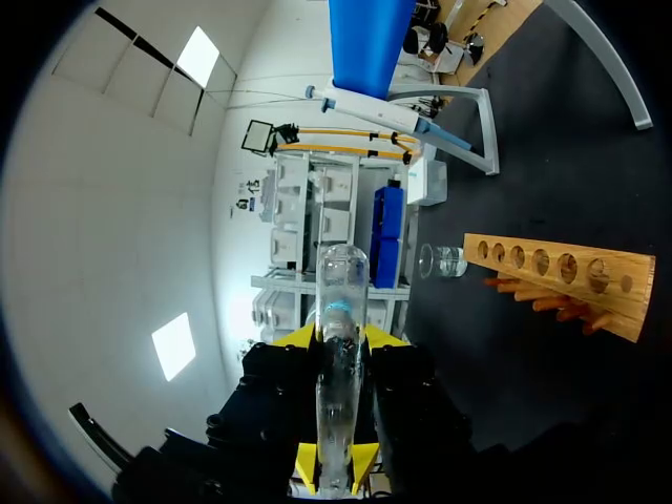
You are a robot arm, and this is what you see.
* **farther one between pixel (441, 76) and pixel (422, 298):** Pixel (441, 76)
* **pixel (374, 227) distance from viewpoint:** 2.23 metres
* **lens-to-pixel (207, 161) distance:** 2.13 metres
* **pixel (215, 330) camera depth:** 2.57 metres
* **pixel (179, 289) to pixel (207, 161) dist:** 1.49 metres
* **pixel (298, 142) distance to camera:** 2.03 metres
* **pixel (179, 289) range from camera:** 1.85 metres
